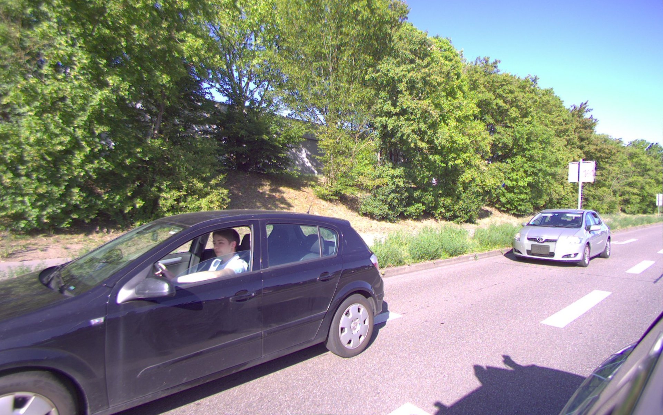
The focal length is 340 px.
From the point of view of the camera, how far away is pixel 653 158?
53.4 metres

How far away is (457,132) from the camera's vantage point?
14653 mm

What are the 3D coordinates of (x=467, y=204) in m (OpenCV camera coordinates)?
(7.44, 0.05, 18.24)

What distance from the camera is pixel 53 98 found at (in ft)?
23.8

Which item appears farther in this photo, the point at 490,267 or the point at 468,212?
the point at 468,212

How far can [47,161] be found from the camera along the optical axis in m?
7.85

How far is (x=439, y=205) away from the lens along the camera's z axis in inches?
710

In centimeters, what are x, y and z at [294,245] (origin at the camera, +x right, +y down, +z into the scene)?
(-40, 49, 420)

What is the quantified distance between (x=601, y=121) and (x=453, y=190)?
27.9 meters

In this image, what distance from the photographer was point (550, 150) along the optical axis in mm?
23324

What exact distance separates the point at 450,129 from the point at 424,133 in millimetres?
1659

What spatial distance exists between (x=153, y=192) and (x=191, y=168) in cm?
149

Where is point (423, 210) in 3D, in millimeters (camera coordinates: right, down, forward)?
(5346, 373, 19021)

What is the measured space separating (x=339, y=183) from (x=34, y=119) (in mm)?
10679

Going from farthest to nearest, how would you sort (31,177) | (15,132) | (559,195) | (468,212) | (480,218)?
(559,195), (480,218), (468,212), (31,177), (15,132)

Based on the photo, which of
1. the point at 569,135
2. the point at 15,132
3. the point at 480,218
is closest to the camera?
the point at 15,132

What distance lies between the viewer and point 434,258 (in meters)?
8.90

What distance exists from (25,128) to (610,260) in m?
15.0

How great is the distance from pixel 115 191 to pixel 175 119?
3.93 metres

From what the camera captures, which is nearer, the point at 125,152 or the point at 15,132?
the point at 15,132

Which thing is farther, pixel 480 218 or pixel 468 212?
pixel 480 218

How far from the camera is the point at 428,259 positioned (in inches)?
343

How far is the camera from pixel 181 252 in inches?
153
